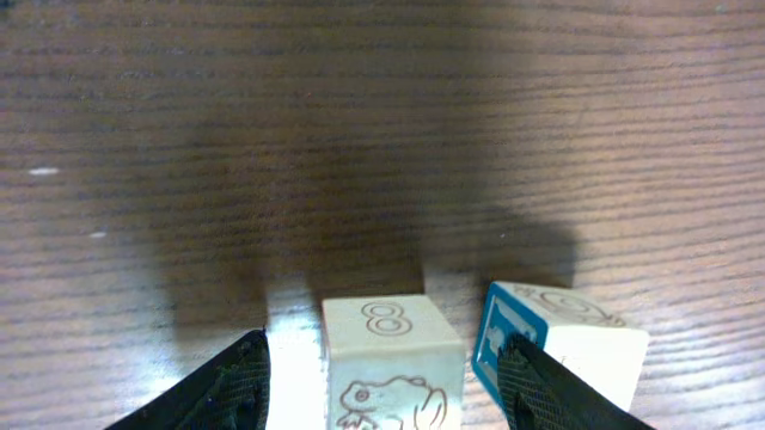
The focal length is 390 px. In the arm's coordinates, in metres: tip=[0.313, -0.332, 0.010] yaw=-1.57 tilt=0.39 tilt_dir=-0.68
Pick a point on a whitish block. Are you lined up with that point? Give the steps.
Whitish block: pixel (391, 357)
Where the gripper would land: (381, 353)
Offset right in the image ~ -0.003 m
Offset up in the image ~ 0.009 m
Image right, in the arm's axes = (cos(yaw), sin(yaw)) = (cos(-1.57), sin(-1.57)) = (0.001, -1.000)
Image up, in the arm's axes = (-sin(yaw), cos(yaw)) = (1.000, 0.001)
Move = offset right * image right + offset up * image up = -0.003 * (0.001, -1.000) + 0.009 * (1.000, 0.001) = (0.009, 0.003) m
Target = tip + move = (0.313, -0.332) + (0.009, 0.003) = (0.322, -0.329) m
Distance to move = sqrt(0.009**2 + 0.003**2) = 0.009 m
Lined up (within 0.02 m)? 0.009 < 0.02, so yes
